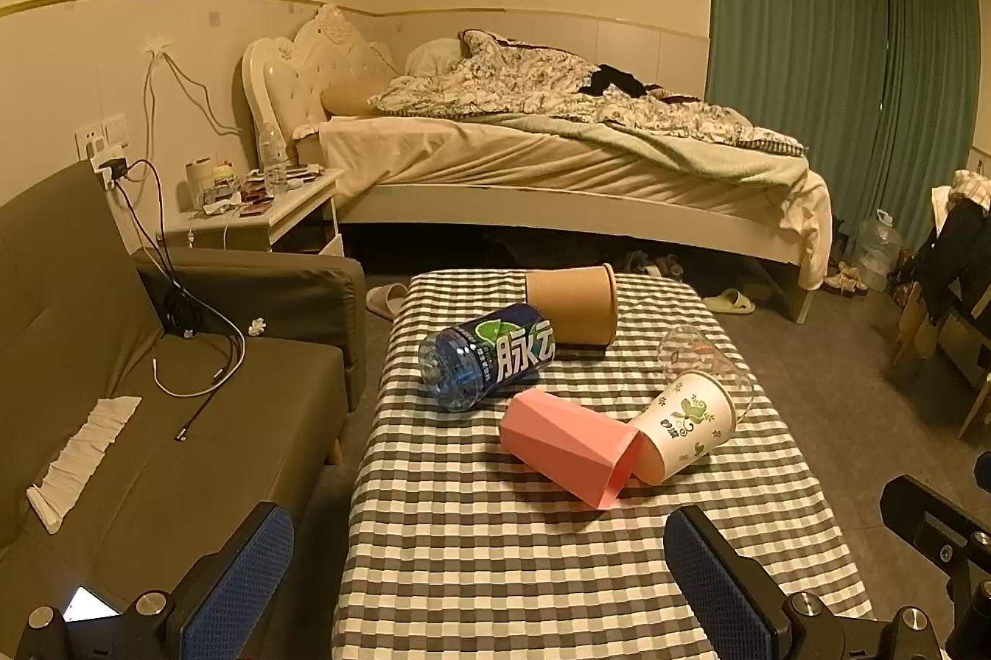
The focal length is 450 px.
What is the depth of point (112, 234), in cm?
68.0
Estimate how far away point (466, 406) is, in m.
0.384
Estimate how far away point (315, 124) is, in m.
1.339
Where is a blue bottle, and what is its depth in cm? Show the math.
Pixel: (479, 355)
Edges: (425, 383), (550, 326)
Size in pixels = √((550 - 425)² + (383 - 326)²) = 137 px
Actual size ≈ 12.1 cm
Distance from the camera = focal length · actual size / size in pixels = 450 · 12.1 / 137 = 39.7 cm
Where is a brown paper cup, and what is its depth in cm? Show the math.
Pixel: (577, 298)
Edges: (568, 269), (575, 344)
Size in pixels = √((575 - 568)² + (344 - 269)²) = 75 px
Actual size ≈ 7.6 cm
Distance from the camera = focal length · actual size / size in pixels = 450 · 7.6 / 75 = 45.6 cm
